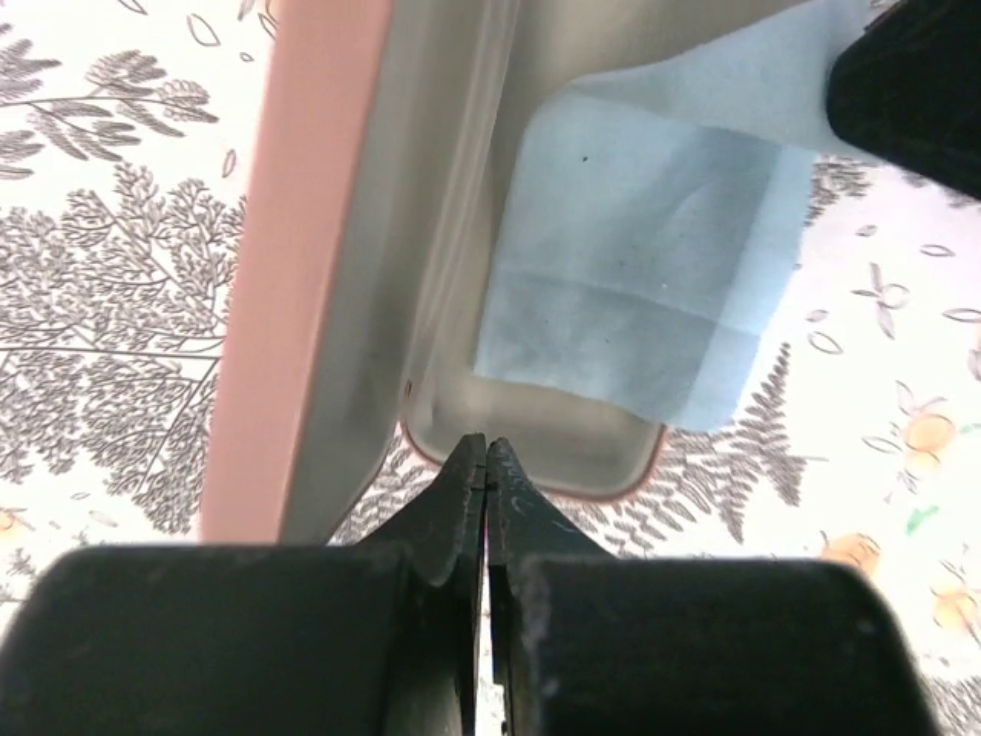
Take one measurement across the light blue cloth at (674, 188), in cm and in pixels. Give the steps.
Actual size ≈ 7.5 cm
Edge pixels: (522, 148), (802, 223)
Apparent size = √((802 - 522)² + (223 - 148)²) = 290 px
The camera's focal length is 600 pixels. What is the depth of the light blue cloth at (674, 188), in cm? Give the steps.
Depth = focal length · actual size / apparent size = 600 · 7.5 / 290 = 15.5 cm
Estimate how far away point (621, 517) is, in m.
0.178
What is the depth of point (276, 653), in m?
0.032
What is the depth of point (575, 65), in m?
0.147
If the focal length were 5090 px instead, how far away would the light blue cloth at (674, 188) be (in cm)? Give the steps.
Depth = focal length · actual size / apparent size = 5090 · 7.5 / 290 = 131.6 cm
